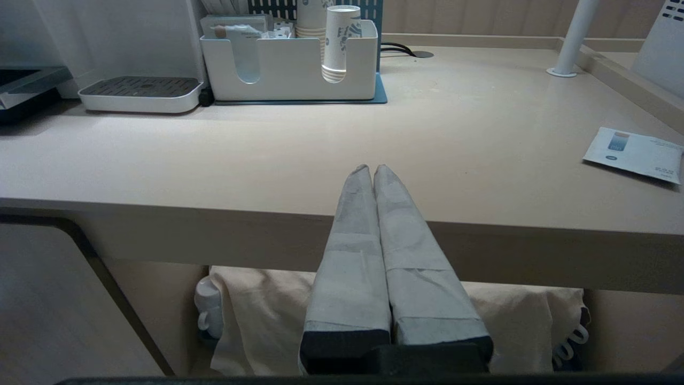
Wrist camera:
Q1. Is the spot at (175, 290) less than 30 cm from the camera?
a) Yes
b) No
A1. b

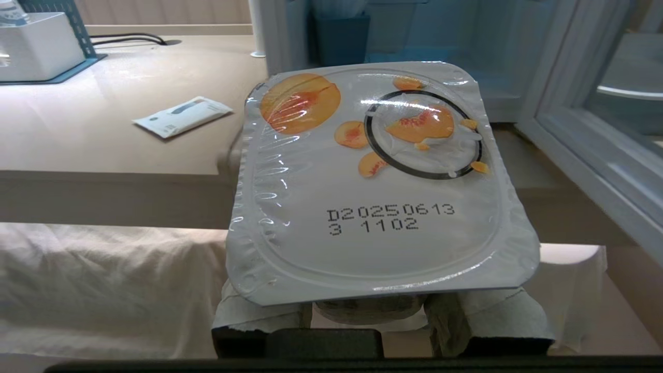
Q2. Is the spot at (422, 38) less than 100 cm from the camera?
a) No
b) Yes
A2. b

